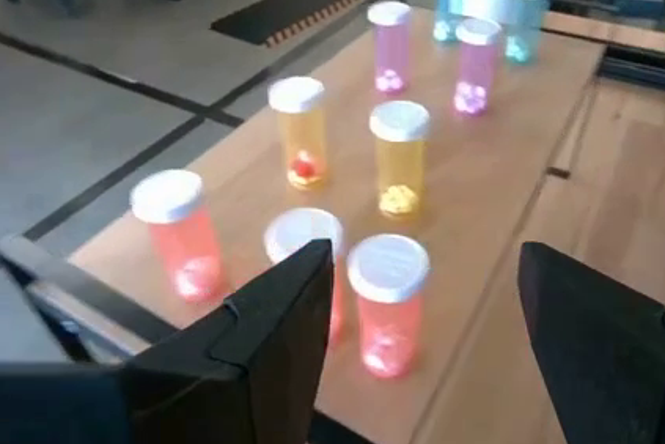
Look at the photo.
Ranking the objects by how close they appear to the image's bottom edge, closest first, does the pink translucent medicine bottle seen at (389, 259) rank above the yellow bottle seen at (294, 93)?
=> yes
A time-of-flight sensor at the camera times light round trips. Which gives the shorter round trip: the pink translucent medicine bottle seen at (389, 259) or the yellow bottle seen at (294, 93)?
=> the pink translucent medicine bottle
